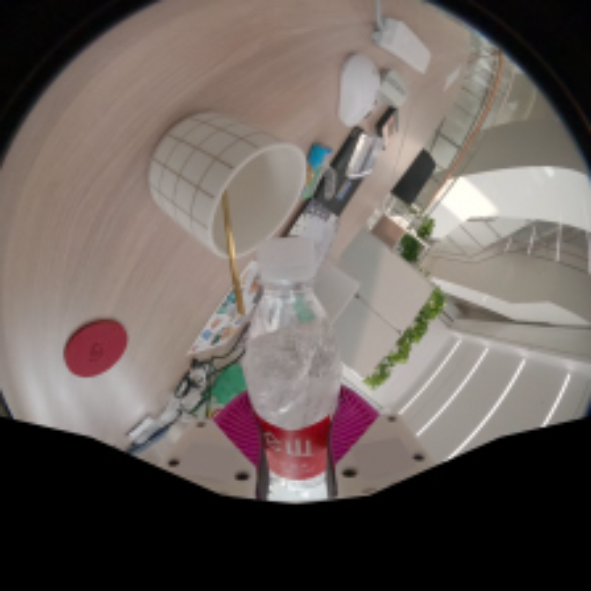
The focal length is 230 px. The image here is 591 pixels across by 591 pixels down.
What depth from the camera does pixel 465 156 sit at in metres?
2.35

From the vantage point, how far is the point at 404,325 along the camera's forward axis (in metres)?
2.67

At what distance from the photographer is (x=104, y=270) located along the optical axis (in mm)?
129

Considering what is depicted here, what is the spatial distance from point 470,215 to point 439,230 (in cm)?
138.2

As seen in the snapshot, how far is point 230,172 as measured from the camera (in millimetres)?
93

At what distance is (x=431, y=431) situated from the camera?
5.43 m

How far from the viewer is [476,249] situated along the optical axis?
4201 mm

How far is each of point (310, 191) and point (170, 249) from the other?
21.3 cm

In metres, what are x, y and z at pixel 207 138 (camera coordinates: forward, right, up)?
(0.096, -0.048, 0.084)

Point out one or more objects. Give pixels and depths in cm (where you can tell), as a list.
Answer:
- counter (120, 251): 13.5 cm
- red disc (98, 344)
- clear plastic water bottle (288, 331)
- white cup (225, 178): 9.3 cm

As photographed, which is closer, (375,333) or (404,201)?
(404,201)

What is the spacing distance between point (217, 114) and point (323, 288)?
3.031 feet

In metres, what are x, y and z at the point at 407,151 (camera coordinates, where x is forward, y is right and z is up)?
(0.680, 0.425, 0.547)

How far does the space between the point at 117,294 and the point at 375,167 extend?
24.01 inches

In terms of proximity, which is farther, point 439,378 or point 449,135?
point 439,378

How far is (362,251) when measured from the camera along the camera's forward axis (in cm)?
282.6

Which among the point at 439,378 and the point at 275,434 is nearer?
the point at 275,434

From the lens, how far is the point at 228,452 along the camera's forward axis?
0.08 m
